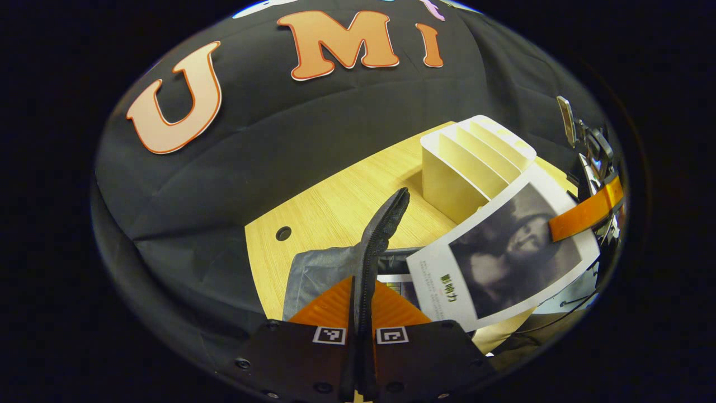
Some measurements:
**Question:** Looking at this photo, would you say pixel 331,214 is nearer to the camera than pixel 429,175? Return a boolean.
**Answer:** False

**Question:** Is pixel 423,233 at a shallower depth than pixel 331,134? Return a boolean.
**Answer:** True

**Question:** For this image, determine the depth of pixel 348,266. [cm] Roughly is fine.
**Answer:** 36

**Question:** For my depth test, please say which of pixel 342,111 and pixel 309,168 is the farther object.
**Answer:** pixel 309,168

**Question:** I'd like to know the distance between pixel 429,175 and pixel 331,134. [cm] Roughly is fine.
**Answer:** 33

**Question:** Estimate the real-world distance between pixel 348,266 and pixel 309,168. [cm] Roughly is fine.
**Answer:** 38

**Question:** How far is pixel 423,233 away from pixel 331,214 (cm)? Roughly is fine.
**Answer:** 27

